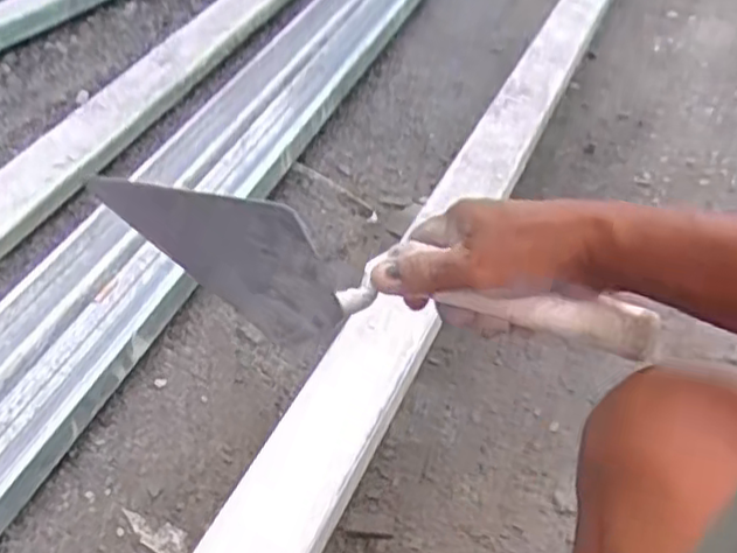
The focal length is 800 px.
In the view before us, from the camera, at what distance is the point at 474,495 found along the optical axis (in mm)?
892

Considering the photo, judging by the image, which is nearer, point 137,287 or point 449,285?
point 449,285

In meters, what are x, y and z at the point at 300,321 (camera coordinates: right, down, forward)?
(-0.042, 0.028, 0.502)

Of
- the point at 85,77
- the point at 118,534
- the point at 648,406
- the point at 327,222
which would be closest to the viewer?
the point at 648,406

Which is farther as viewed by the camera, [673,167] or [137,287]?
[673,167]

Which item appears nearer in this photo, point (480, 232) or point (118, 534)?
point (480, 232)

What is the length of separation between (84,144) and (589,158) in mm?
841

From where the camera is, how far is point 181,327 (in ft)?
3.47

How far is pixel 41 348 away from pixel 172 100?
1.999 ft

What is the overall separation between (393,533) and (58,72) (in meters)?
1.01

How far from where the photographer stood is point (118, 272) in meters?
1.02

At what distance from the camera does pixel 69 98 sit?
1.34 m

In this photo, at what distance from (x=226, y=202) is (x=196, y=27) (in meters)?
1.20

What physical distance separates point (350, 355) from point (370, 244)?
53.2 centimetres

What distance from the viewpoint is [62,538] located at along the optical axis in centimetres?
81.4

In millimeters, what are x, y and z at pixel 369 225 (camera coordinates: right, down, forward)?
(2, -81, 1280)

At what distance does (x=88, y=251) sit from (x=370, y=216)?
433mm

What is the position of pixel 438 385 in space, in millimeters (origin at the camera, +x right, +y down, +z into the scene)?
(89, 138, 1014)

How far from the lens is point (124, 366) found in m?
0.93

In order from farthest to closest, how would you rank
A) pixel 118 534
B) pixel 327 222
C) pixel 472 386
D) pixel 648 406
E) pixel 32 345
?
pixel 327 222, pixel 472 386, pixel 32 345, pixel 118 534, pixel 648 406

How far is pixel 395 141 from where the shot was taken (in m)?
1.49

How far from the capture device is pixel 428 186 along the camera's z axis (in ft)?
4.38

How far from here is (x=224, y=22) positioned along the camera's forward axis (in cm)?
156.6
